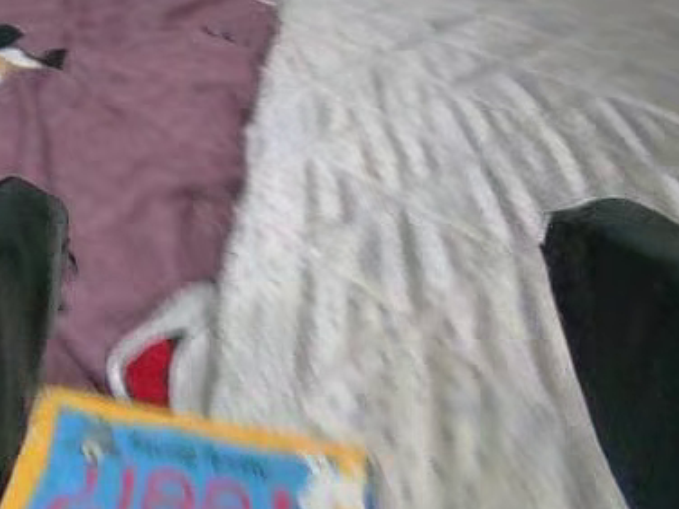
Query: Of the spot at column 479, row 249 and the spot at column 445, row 475, which sits deeper in the scene?
Result: The spot at column 479, row 249
Query: So how far away from us is the spot at column 168, row 322 in this picture?
Result: 39.8 cm
Query: What distance separates the spot at column 575, row 352 from the camera?
Result: 10.3 cm
